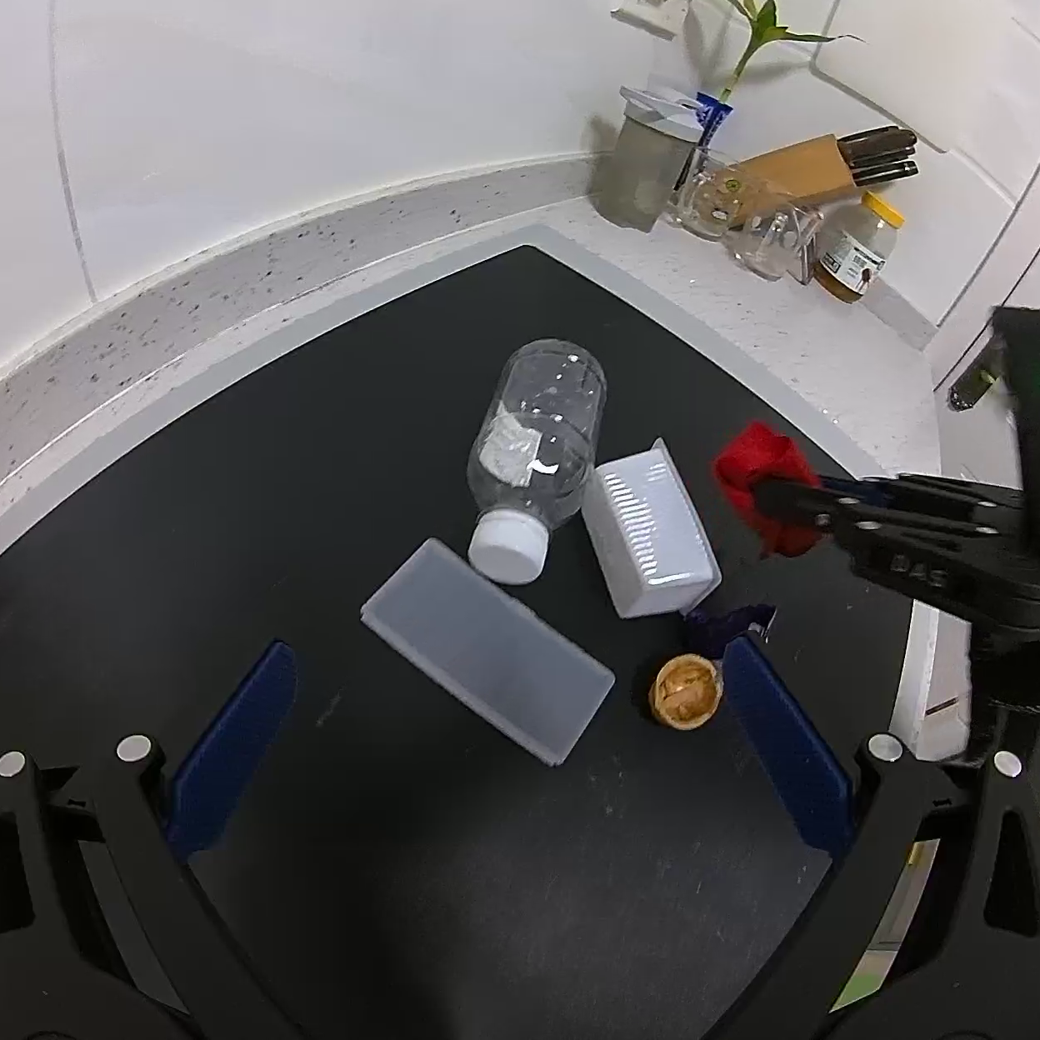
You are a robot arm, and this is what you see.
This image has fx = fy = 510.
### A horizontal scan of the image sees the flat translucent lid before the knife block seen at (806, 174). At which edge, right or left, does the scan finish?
Right.

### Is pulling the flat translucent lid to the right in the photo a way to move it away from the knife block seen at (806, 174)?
No.

